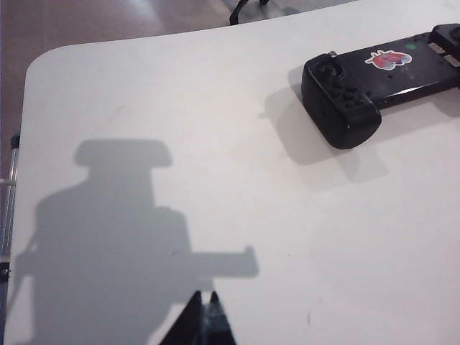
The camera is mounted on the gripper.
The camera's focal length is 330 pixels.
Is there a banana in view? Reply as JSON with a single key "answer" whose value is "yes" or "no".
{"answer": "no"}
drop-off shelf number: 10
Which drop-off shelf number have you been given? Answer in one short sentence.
The drop-off shelf number is 10.
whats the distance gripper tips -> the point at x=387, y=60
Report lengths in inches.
14.0
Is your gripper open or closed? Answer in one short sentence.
It looks closed or nearly closed, as the visible tips are close together.
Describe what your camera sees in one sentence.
A black device resembling a game controller, with a red-and-white sticker on it, lies on a white table, with a large grey shadow to its left and dark pointed gripper tips at the bottom edge.
